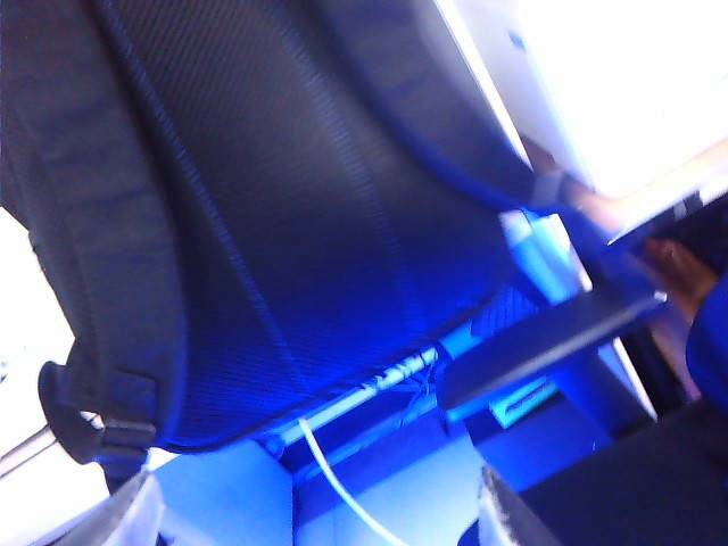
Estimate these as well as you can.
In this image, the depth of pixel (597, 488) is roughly 59 centimetres.
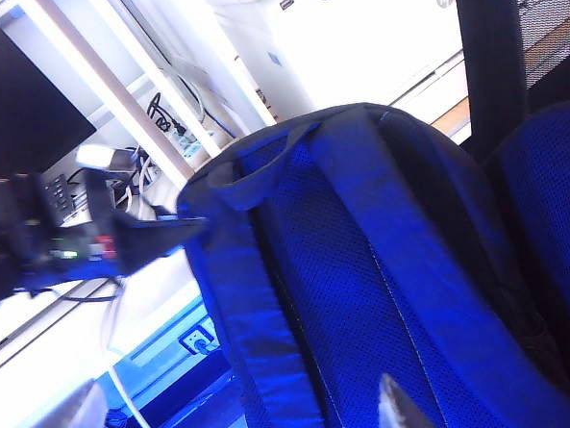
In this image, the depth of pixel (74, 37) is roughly 55 centimetres.
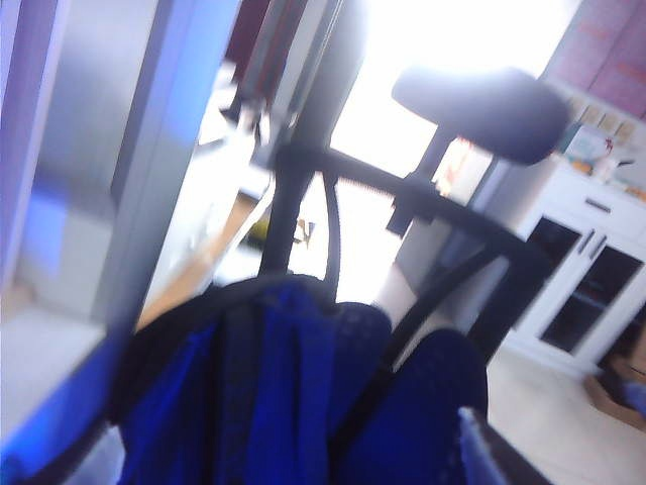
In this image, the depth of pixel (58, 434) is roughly 61 centimetres.
